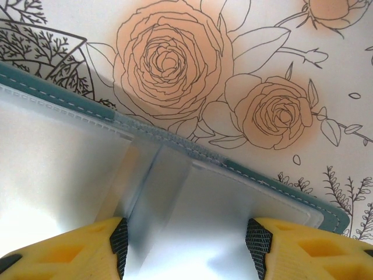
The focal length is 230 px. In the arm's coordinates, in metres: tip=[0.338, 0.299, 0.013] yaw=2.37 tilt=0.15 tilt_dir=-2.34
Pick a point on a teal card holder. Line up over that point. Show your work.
Teal card holder: pixel (269, 195)
Going straight down, the gripper lands at: (191, 226)
Error right in the image ≈ 0.030 m
Error up in the image ≈ 0.017 m
Image right, in the arm's axes = (cos(yaw), sin(yaw)) = (cos(2.37), sin(2.37)) = (-0.717, 0.697)
Image up, in the arm's axes = (-sin(yaw), cos(yaw)) = (-0.697, -0.717)
Move = error right * image right + error up * image up = 0.030 * (-0.717, 0.697) + 0.017 * (-0.697, -0.717) = (-0.033, 0.009) m
Goal = tip + move = (0.338, 0.299) + (-0.033, 0.009) = (0.305, 0.308) m
Length of the move = sqrt((-0.033)^2 + 0.009^2) = 0.034 m
Lined up before moving (within 0.02 m)? 0.034 >= 0.02, so no
